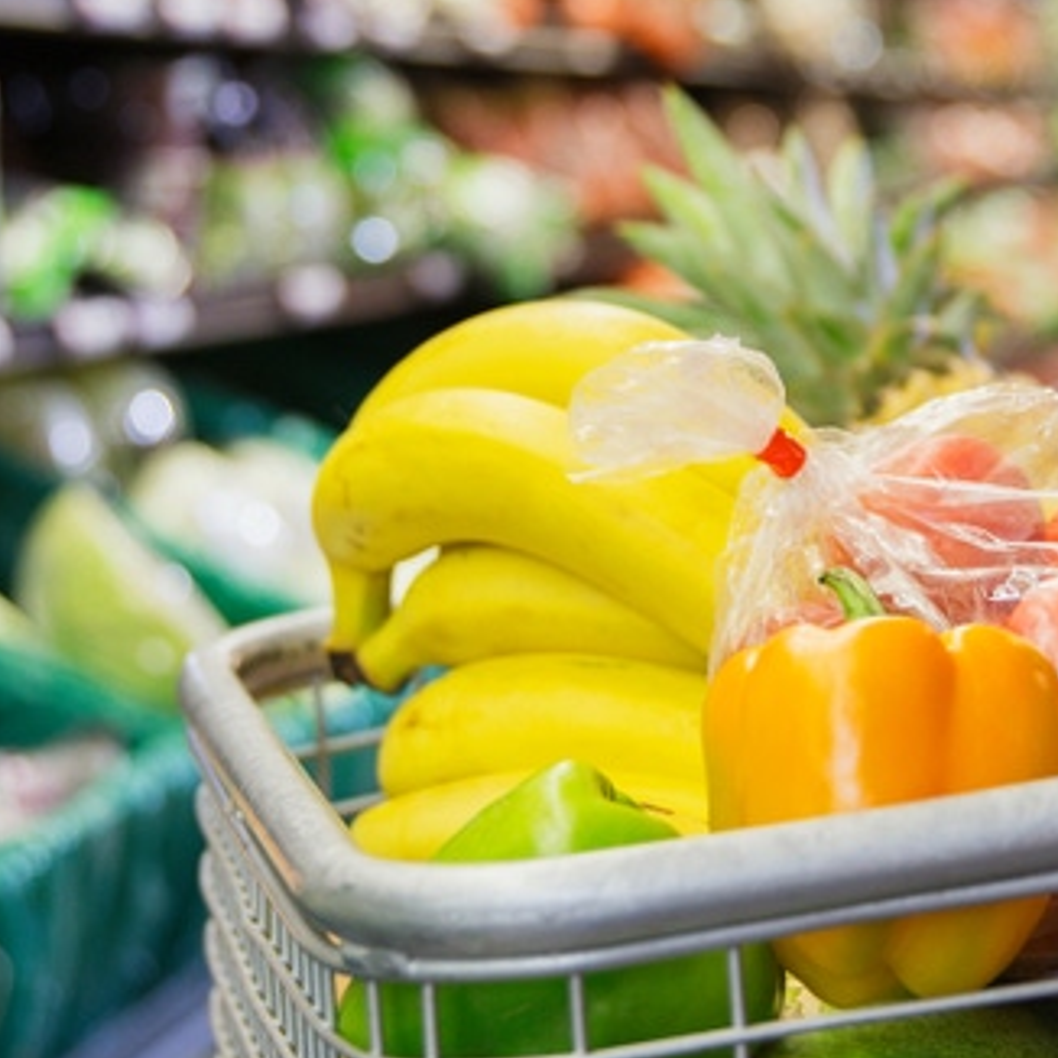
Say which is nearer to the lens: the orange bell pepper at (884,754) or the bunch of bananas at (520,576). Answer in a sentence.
Looking at the orange bell pepper at (884,754) and the bunch of bananas at (520,576), the camera sits closer to the orange bell pepper.
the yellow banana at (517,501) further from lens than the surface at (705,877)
yes
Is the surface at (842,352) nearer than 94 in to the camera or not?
yes
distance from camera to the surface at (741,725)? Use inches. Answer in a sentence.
Looking through the camera, the surface at (741,725) is about 30.6 in away.
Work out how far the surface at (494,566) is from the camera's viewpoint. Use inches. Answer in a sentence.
The camera is separated from the surface at (494,566) by 37.4 in.
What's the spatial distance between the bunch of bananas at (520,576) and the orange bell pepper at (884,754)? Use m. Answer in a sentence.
The distance from the bunch of bananas at (520,576) to the orange bell pepper at (884,754) is 0.213 m.
